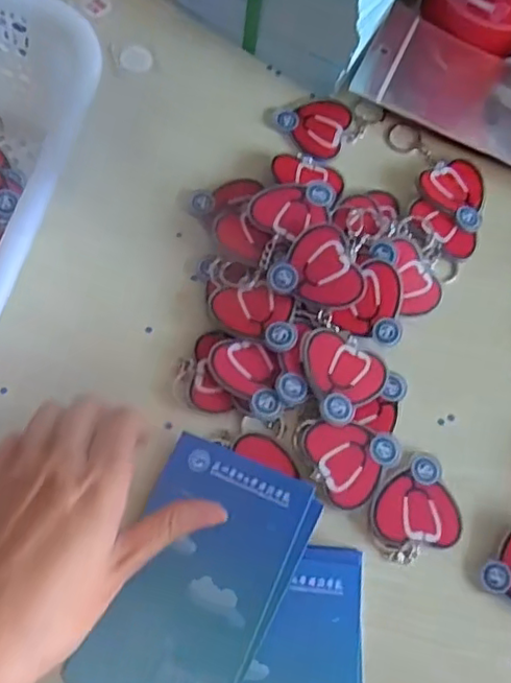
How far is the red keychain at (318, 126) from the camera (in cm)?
45.3
